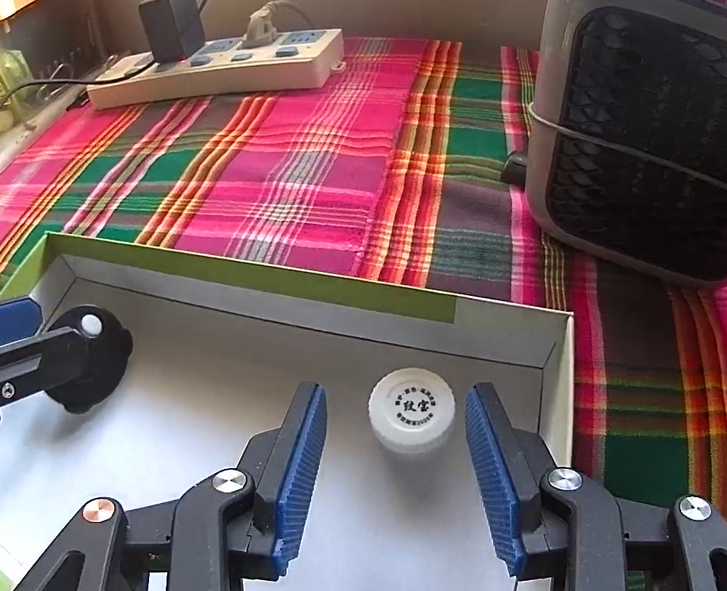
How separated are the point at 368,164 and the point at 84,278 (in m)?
0.171

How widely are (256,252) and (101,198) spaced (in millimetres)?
144

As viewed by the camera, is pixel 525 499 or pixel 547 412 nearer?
pixel 525 499

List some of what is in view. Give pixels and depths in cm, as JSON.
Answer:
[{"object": "white bottle", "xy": [411, 410], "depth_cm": 13.3}]

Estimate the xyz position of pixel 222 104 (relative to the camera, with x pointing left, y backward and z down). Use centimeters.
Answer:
(11.3, -31.9, -14.9)

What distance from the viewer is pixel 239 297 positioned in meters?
0.172

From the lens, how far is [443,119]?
0.274m

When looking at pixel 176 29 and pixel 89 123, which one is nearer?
pixel 176 29

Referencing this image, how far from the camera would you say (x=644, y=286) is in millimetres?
175

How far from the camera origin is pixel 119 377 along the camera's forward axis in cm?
16.3

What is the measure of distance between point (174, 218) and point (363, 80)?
0.185m

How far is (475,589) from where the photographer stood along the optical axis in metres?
0.112

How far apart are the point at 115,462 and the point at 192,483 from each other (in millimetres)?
37

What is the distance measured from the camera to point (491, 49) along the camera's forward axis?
353 mm

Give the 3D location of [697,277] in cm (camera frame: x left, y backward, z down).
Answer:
(-14.3, -15.4, -0.7)

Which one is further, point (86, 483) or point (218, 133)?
point (218, 133)

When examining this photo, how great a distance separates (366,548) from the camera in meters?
0.125

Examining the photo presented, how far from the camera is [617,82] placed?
4.89 inches
